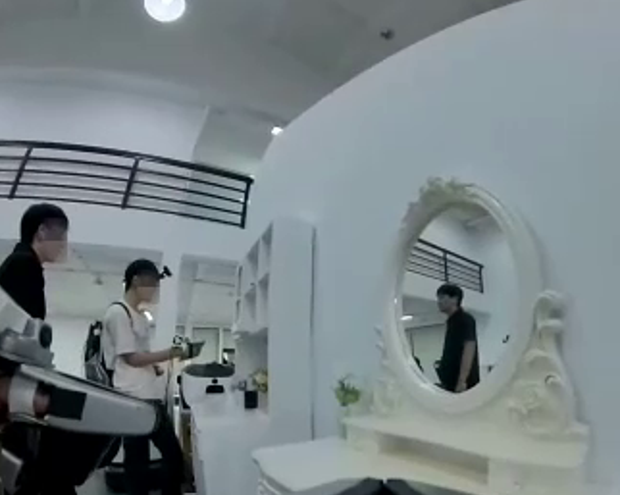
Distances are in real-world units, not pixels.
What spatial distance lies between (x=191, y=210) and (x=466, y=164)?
394.7cm

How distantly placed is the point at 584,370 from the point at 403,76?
149.9 centimetres

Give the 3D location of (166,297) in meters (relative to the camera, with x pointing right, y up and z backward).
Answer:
(-1.754, -0.528, -3.498)

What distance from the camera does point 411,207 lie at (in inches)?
38.39

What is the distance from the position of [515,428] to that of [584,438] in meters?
0.167

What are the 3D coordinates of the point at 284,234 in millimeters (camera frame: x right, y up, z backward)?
(-157, 82, -1831)

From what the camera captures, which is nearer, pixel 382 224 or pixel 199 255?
pixel 382 224

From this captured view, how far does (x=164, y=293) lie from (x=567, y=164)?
3.853 m

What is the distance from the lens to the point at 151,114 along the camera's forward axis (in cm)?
476.0

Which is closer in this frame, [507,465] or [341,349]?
[507,465]

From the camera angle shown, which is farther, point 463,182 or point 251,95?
point 251,95

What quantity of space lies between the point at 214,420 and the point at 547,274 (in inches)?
65.64

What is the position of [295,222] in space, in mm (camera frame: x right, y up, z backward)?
(-91, 157, -1894)

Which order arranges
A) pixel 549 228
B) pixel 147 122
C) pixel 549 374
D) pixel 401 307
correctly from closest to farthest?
pixel 549 374, pixel 549 228, pixel 401 307, pixel 147 122

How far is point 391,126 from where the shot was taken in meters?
1.356

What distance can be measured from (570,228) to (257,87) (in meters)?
5.516

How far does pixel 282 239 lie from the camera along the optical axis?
71.32 inches

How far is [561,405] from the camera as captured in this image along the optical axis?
0.390 metres

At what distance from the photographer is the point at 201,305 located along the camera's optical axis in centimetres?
442.2

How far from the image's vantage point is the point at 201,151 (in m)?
5.027

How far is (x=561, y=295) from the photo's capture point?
495mm

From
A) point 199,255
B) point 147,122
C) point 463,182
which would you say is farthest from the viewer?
point 147,122

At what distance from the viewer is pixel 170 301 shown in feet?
11.489
